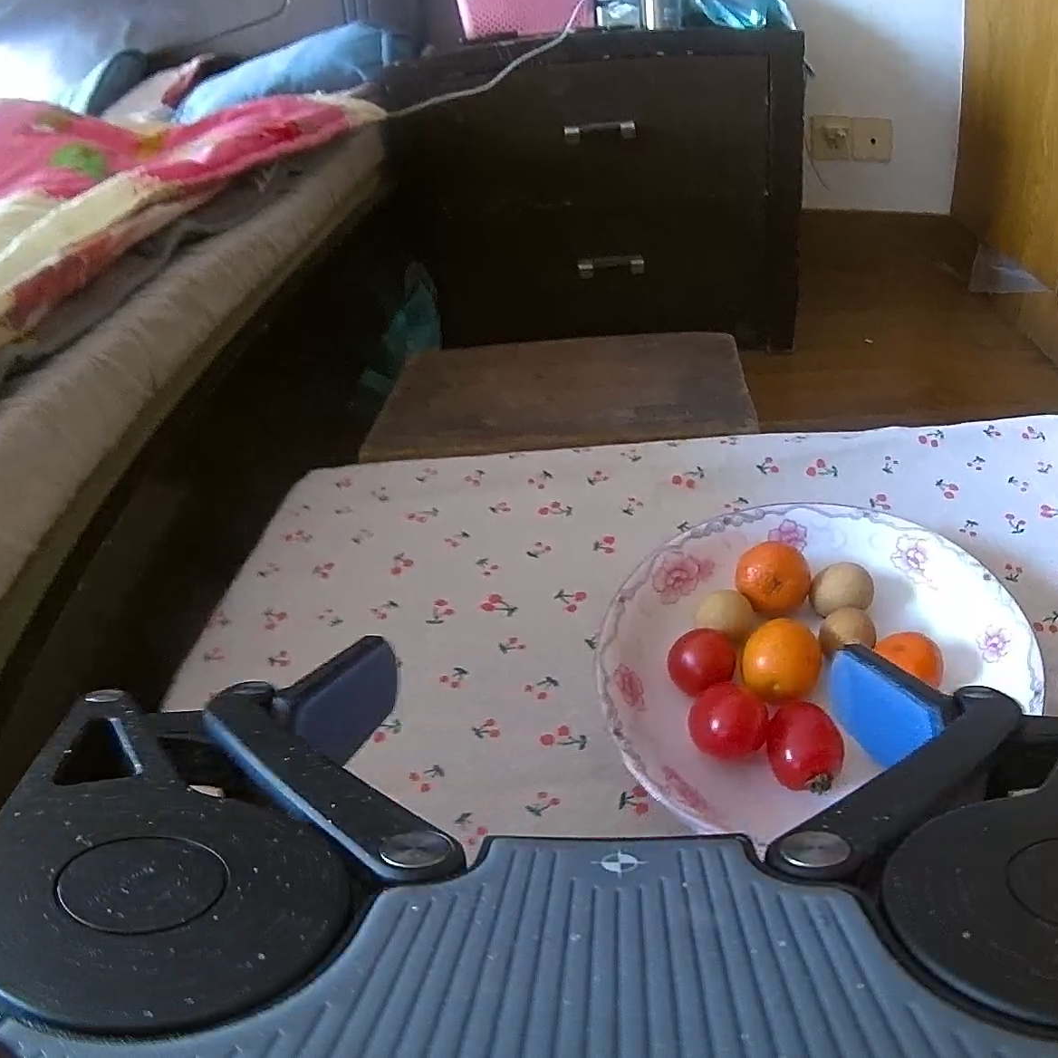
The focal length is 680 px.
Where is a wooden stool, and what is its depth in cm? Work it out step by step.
Position in the image: (632, 389)
Opposite edges: (383, 408), (744, 380)
Span in pixels = √((744 − 383)² + (408 − 380)²) = 362 px
Real span ≈ 27.6 cm
Distance from the camera = focal length × real span ÷ span in pixels = 680 × 27.6 ÷ 362 = 51.8 cm
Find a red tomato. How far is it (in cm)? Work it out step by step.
Position in the image: (728, 716)
Opposite edges: (688, 721), (766, 721)
Span in pixels = 766 − 688 = 78 px
Real span ≈ 2.9 cm
Distance from the camera = focal length × real span ÷ span in pixels = 680 × 2.9 ÷ 78 = 25.3 cm
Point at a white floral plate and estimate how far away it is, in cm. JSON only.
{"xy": [935, 590], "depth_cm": 29.2}
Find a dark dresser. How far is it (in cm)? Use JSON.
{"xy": [622, 188], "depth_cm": 86.1}
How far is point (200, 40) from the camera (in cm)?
83.7
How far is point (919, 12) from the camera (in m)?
0.97
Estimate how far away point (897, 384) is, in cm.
95.1
